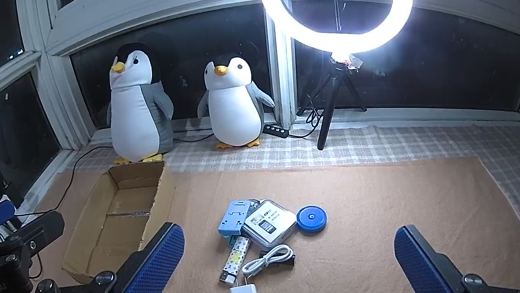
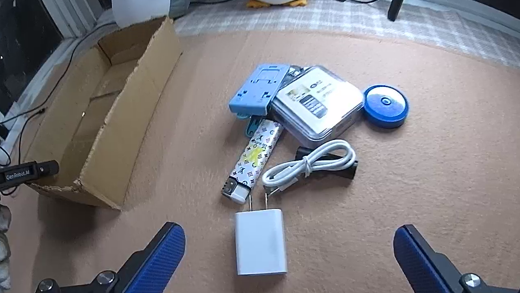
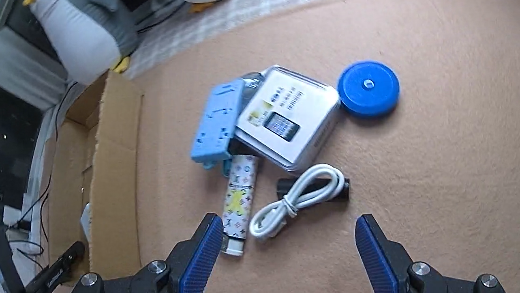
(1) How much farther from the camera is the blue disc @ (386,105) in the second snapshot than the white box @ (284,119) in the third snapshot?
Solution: 4.4 cm
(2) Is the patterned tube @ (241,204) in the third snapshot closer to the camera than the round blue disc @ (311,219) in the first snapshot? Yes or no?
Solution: yes
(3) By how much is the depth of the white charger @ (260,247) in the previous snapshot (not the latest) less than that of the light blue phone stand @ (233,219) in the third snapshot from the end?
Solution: 21.5 cm
